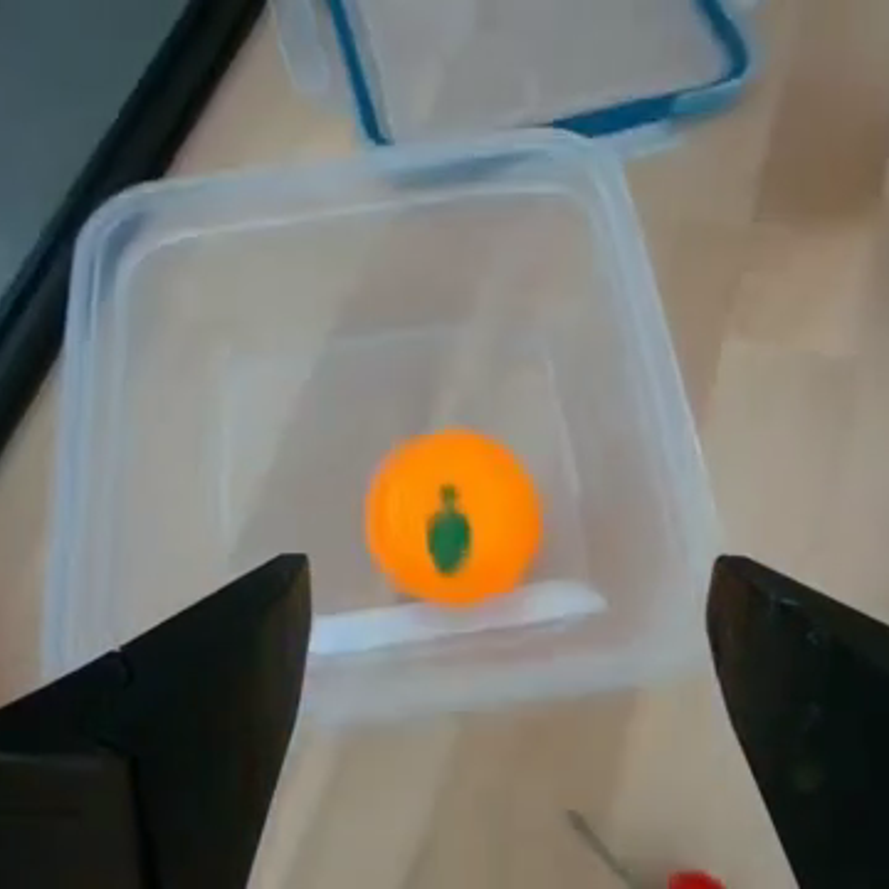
**Question:** Along the direction of approach, how far does the small orange toy fruit lie ahead of the tips? No need to be exact. Reply in plain English.
**Answer:** 4 in in the pointing direction.

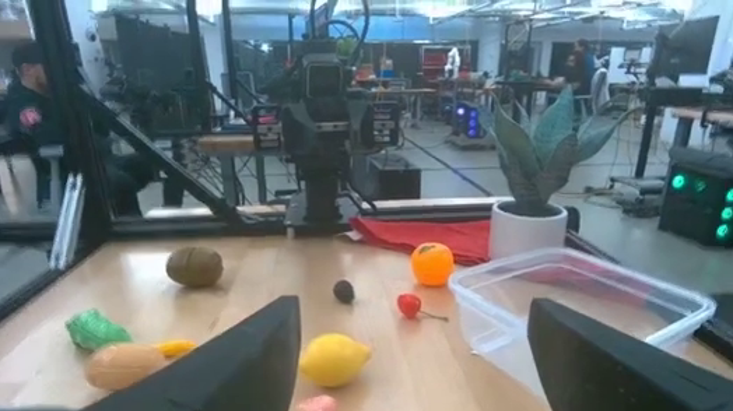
**Question:** Along the direction of approach, how far does the container @ [649, 308] lie ahead of the tips? No need to be exact. Reply in plain English.
**Answer:** 11 in in the pointing direction.

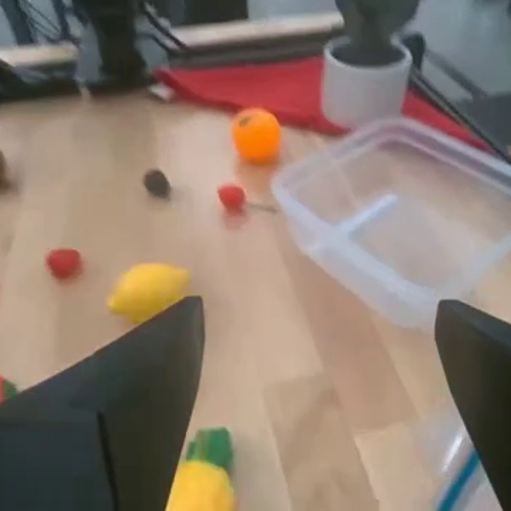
**Question:** Along the direction of approach, how far does the container @ [410, 210] lie ahead of the tips? No need to be exact. Reply in plain English.
**Answer:** 13 in in the pointing direction.

